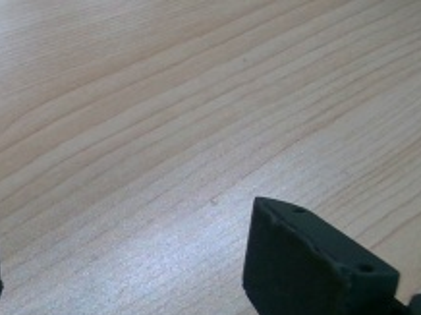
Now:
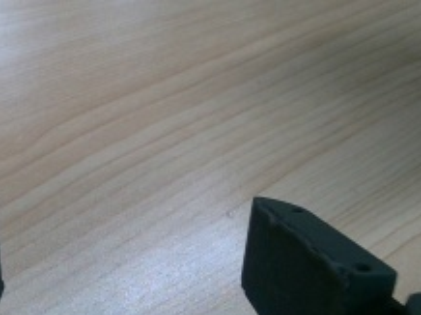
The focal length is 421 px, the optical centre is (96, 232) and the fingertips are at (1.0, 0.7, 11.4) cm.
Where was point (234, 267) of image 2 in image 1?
[218, 257]
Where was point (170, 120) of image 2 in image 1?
[152, 102]
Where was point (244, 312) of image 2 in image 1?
[228, 304]
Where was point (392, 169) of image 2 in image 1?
[385, 149]
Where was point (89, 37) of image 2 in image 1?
[66, 16]
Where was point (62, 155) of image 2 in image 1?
[36, 142]
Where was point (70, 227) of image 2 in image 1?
[44, 218]
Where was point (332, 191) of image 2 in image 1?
[322, 173]
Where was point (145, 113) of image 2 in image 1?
[125, 94]
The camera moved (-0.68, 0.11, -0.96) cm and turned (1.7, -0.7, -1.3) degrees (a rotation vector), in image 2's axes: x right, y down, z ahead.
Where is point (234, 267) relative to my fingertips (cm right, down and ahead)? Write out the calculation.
In image 1: (218, 257)
Lens distortion: small
With the camera's turn undone = (218, 257) rotated by (-1.7, 0.7, 1.3) degrees = (223, 273)
Disparity in x = 223 − 234 = -11 px
Pixels from centre = 223 − 96 = 127 px
Depth = (focal length × move right − pixels from centre × move ahead) / disparity = (421 × (-0.68) − 127 × (-0.96)) / (-11) = (-286.28 − (-121.92)) / (-11) = -164.36 / (-11) = 14.9 cm
Right of the camera = (x − centre x) × depth / focal length = (234 − 96) × 14.9 / 421 = 4.9 cm
Down from the camera = (y − centre y) × depth / focal length = (267 − 232) × 14.9 / 421 = 1.2 cm
From the fingertips = (right, down, depth) − fingertips = (4.9, 1.2, 14.9) − (1.0, 0.7, 11.4) = (3.9, 0.5, 3.5) cm
Between the fingers? no
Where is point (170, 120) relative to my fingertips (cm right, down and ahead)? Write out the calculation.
In image 1: (152, 102)
Lens distortion: small, but there's too little parallax to triangulate reliably
Depth by eye ≈ 19.0 cm
Right of the camera = (x − centre x) × depth / focal length = (170 − 96) × 19.0 / 421 = 3.3 cm
Down from the camera = (y − centre y) × depth / focal length = (120 − 232) × 19.0 / 421 = -5.1 cm
From the fingertips = (right, down, depth) − fingertips = (3.3, -5.1, 19.0) − (1.0, 0.7, 11.4) = (2.3, -5.8, 7.6) cm
Between the fingers? no
